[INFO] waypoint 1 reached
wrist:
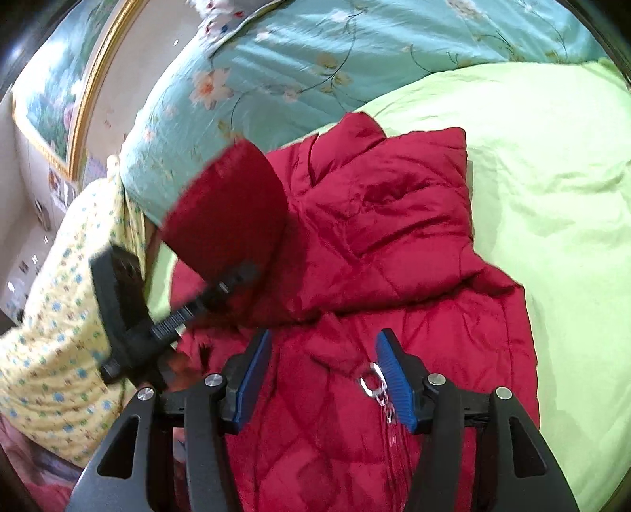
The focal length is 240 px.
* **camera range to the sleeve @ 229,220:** 20 cm
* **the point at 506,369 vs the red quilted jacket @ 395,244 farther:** the red quilted jacket @ 395,244
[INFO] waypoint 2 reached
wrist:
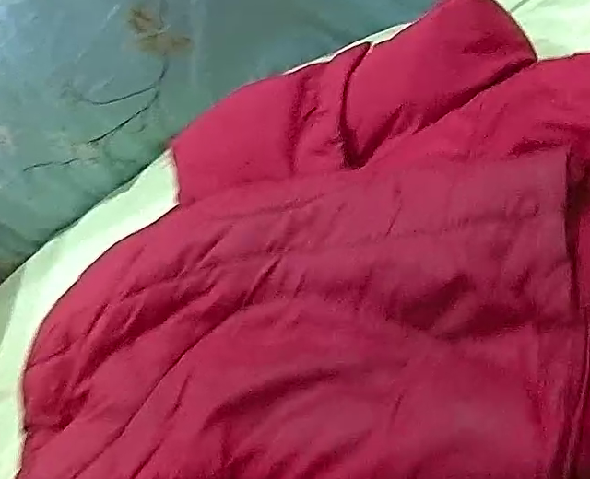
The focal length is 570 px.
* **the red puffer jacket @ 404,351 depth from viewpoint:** 17 cm
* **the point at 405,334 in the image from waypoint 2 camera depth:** 17 cm
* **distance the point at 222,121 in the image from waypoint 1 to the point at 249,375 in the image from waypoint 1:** 54 cm
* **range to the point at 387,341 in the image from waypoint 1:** 10 cm
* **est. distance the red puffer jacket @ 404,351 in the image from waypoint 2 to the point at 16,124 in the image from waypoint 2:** 62 cm
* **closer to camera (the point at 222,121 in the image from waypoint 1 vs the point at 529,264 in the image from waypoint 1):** the point at 529,264 in the image from waypoint 1
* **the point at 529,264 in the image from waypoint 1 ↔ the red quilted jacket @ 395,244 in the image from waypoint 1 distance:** 12 cm
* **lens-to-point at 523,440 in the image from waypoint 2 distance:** 13 cm
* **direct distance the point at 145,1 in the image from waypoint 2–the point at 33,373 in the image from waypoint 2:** 34 cm
